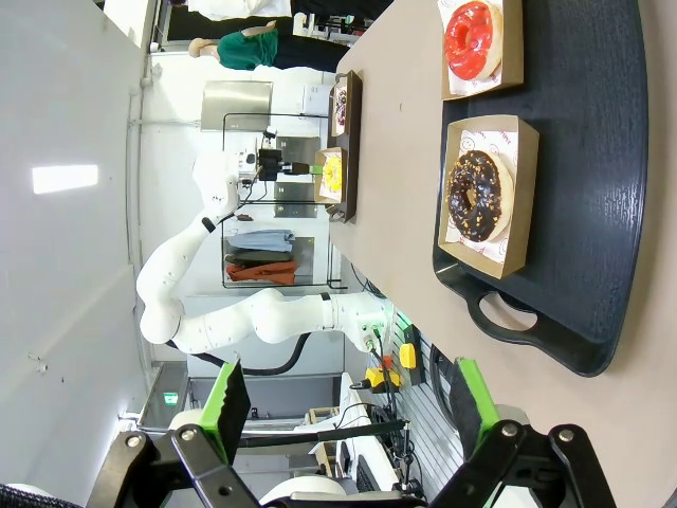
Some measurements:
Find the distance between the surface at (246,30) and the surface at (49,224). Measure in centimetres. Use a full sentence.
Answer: The direct distance between the surface at (246,30) and the surface at (49,224) works out to 219.9 centimetres.
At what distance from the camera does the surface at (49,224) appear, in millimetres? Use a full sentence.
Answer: Along the camera's viewing axis, the surface at (49,224) is 2286 millimetres out.
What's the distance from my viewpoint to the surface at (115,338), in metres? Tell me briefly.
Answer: The depth of the surface at (115,338) is 3.528 metres.
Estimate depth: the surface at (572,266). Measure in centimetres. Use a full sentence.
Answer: Measured from the camera, the surface at (572,266) is 27.3 centimetres away.
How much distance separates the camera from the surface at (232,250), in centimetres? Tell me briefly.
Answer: The surface at (232,250) sits 465.5 centimetres from the camera.
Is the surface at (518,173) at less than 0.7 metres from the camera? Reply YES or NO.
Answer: YES
